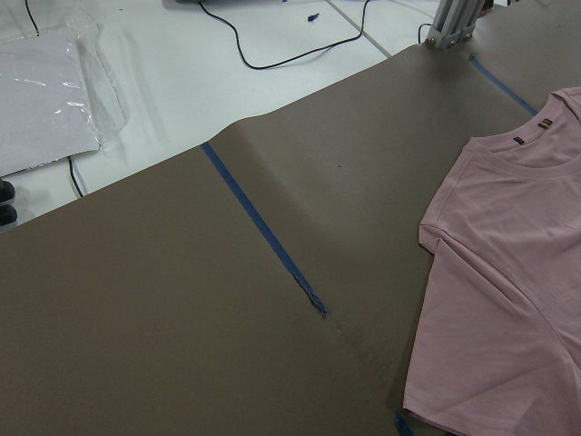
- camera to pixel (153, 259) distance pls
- 434 mm
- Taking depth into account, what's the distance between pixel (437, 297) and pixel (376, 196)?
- 130 mm
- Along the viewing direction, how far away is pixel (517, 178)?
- 503 mm
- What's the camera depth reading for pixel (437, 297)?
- 424 mm
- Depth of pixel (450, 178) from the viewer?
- 498 mm
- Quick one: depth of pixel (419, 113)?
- 552 mm
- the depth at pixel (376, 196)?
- 483 mm
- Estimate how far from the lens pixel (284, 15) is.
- 816 mm
